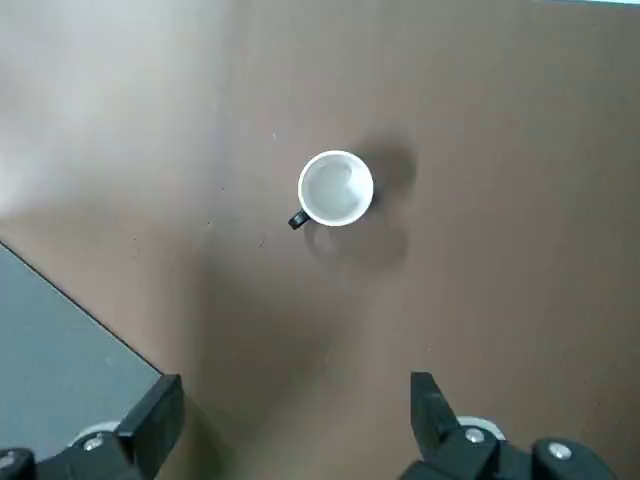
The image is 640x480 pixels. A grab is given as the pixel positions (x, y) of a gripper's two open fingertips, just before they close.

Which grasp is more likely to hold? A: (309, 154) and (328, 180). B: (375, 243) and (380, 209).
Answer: A

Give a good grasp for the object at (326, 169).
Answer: [[329, 142], [333, 187]]

